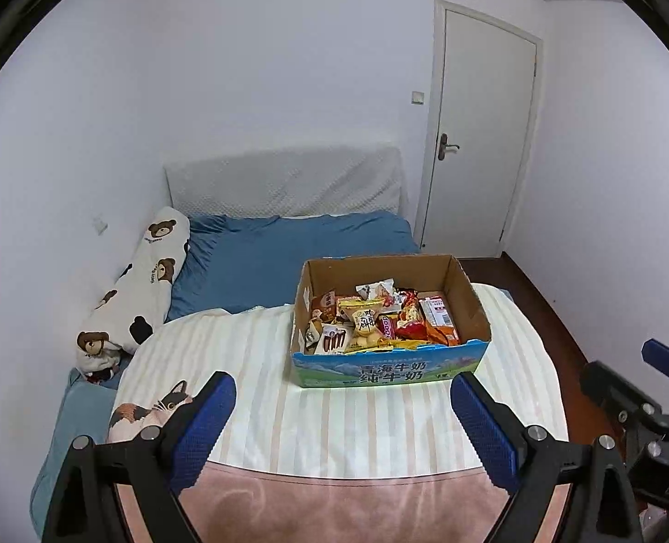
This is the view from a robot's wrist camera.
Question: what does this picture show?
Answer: an open box of packaged snacks sits on a bed in a small white-walled room, with robot grippers in the foreground.

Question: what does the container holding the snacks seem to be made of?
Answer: cardboard

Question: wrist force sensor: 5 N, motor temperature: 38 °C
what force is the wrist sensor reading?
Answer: 5 N

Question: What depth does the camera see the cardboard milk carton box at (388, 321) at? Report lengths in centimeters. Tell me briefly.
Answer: Close to 54.5 centimeters.

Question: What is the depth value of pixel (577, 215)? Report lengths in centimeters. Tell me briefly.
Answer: Around 133.2 centimeters.

